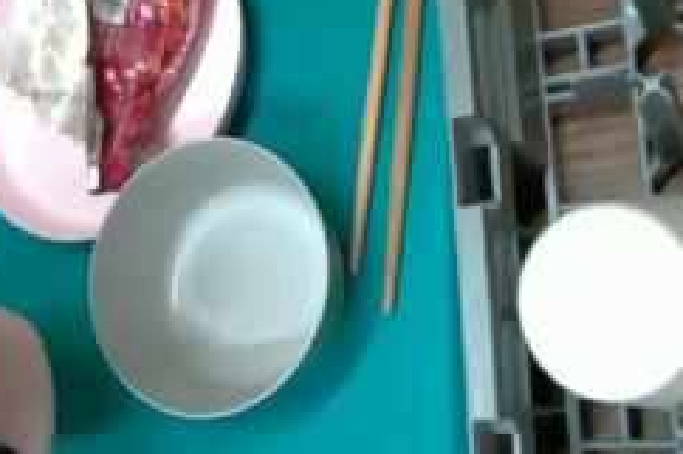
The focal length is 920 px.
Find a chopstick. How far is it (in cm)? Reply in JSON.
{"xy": [379, 38], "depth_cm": 41.6}
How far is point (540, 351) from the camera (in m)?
0.267
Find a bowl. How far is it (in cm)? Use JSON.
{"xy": [215, 274], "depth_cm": 43.7}
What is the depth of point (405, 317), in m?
0.393
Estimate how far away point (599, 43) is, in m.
0.365
